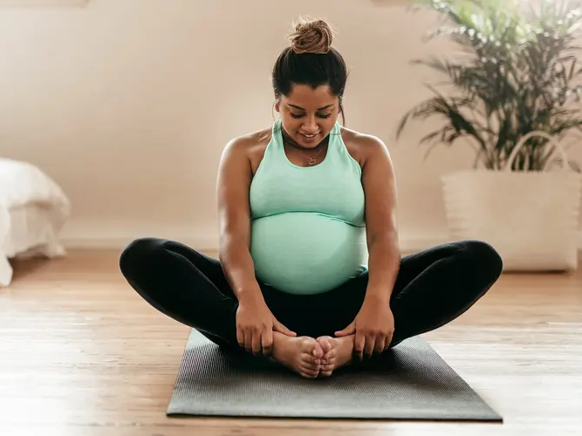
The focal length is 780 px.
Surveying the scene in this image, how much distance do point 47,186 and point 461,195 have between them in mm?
1563

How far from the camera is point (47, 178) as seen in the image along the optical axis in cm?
308

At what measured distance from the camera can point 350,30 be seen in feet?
10.8

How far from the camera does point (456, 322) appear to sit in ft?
6.48

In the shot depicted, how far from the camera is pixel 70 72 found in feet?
10.9

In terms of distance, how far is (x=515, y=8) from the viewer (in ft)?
9.30

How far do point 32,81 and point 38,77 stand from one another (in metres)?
0.03

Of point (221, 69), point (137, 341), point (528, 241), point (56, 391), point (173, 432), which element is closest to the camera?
point (173, 432)

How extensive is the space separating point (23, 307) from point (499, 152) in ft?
5.71

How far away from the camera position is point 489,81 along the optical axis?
2.84 meters

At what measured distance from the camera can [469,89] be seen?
2.91 metres

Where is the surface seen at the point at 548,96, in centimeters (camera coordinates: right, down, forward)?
(93, -44, 283)

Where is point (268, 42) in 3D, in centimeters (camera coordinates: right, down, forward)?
(-10, -74, 331)

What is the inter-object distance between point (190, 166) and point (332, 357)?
7.00 feet

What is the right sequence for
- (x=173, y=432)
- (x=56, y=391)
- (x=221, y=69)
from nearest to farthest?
(x=173, y=432)
(x=56, y=391)
(x=221, y=69)

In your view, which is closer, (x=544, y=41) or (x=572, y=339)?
(x=572, y=339)

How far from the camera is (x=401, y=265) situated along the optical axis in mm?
1564

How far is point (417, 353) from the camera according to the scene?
1586 millimetres

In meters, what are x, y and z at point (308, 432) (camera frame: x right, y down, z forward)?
(0.03, 0.31, 1.12)

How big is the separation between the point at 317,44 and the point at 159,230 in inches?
80.8

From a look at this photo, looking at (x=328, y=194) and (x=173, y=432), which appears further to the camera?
(x=328, y=194)

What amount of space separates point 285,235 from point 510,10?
1746 mm

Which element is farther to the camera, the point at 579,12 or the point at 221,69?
the point at 221,69
